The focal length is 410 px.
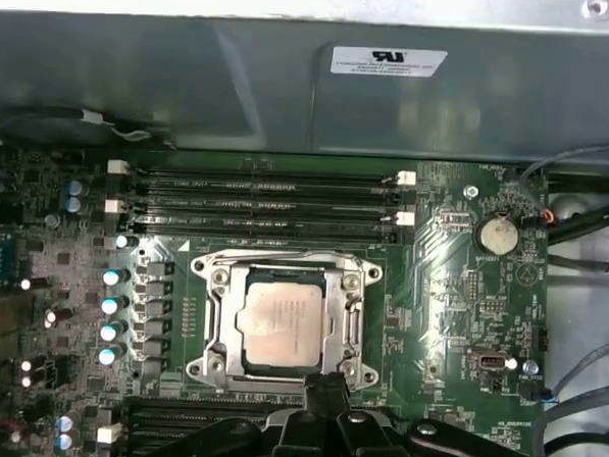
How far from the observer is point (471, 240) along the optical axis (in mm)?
222

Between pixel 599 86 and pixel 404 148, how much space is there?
92 mm

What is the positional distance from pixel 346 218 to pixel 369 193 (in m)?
0.019

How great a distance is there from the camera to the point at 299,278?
214 millimetres

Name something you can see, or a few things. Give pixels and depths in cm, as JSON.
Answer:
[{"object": "motherboard socket", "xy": [212, 287], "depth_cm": 21.3}, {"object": "cpu", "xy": [286, 325], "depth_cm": 21.0}, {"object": "case wall", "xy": [281, 73], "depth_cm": 12.5}]

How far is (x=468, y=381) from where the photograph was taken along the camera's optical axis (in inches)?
8.63

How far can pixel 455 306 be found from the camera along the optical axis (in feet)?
0.724

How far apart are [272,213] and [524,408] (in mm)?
173

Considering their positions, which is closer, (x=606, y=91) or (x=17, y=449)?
(x=606, y=91)

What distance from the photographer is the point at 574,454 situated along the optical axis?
0.231 meters

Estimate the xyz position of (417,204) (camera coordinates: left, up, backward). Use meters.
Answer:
(-0.062, 0.013, -0.223)

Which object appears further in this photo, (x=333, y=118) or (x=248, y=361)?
(x=248, y=361)

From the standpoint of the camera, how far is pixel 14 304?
0.202 meters

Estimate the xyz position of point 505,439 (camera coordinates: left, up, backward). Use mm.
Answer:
(-109, -115, -219)

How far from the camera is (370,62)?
0.114 m

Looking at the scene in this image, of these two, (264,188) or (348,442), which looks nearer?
(348,442)

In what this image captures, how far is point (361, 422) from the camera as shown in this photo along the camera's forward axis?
4.30 inches

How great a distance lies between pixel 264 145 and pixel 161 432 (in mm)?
161
